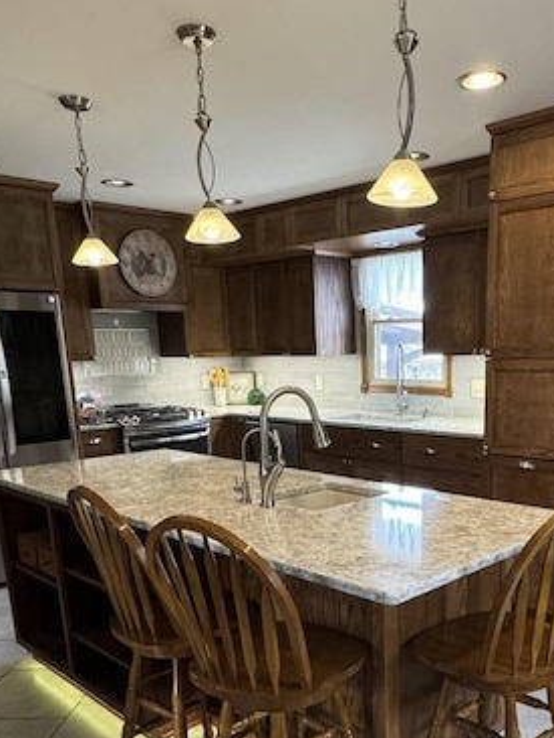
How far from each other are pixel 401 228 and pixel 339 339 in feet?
3.70

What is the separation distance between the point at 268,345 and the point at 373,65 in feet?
9.50

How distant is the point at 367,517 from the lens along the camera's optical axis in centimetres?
205

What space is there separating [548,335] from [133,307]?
3224mm

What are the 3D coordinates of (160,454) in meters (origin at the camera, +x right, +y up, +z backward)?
(-0.57, -0.48, -3.56)

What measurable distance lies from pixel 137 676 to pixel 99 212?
383cm

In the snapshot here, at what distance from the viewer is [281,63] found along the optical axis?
110 inches

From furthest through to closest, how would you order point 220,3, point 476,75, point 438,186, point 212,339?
point 212,339, point 438,186, point 476,75, point 220,3

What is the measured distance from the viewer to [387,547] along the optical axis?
171 cm

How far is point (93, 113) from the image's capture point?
339 cm

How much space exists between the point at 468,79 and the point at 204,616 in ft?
7.58

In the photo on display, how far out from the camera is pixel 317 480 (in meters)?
2.70

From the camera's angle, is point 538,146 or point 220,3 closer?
point 220,3

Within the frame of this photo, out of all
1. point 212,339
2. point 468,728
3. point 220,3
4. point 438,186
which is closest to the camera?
point 468,728

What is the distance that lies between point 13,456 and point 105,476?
166 centimetres

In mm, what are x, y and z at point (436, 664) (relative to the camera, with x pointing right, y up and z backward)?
(405, -759, -1587)

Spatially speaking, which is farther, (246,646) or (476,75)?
(476,75)

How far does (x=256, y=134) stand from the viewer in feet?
11.9

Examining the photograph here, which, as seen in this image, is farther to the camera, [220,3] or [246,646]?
[220,3]

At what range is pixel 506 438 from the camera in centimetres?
329

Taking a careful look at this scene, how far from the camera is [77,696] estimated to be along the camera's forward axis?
275 cm

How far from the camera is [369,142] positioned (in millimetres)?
3759

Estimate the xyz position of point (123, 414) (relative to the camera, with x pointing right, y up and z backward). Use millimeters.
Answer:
(-1103, -417, -5338)
